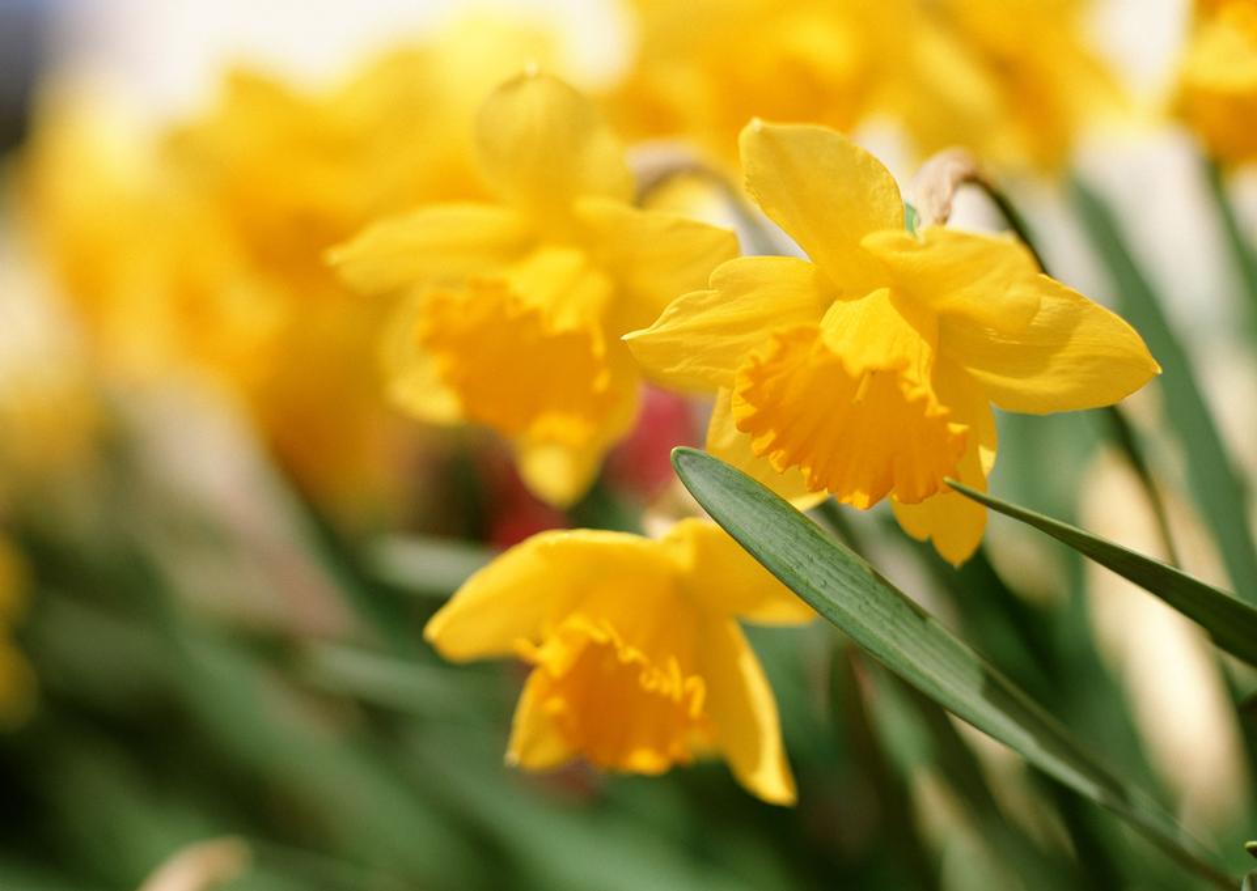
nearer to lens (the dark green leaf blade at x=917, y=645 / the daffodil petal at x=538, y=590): the dark green leaf blade
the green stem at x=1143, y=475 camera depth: 0.332 m
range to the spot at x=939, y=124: 0.399 m
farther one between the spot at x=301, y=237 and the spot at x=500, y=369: the spot at x=301, y=237
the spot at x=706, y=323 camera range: 0.282 m
